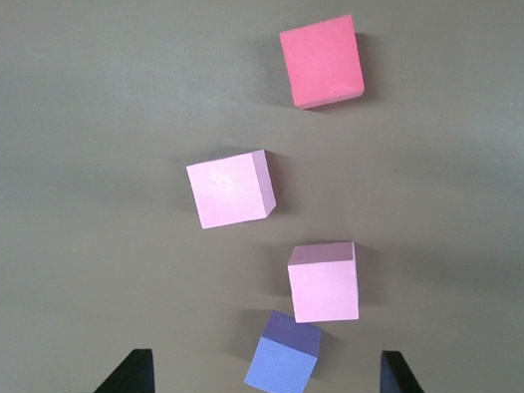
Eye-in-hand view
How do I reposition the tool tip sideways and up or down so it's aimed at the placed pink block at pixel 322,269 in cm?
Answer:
3.9 to the right, then 0.5 up
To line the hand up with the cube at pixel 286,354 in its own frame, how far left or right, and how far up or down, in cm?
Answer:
0.5 to the right, then 8.5 down
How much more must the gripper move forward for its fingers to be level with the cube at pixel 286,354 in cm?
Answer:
21.6
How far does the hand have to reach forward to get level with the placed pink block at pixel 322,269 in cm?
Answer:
19.7
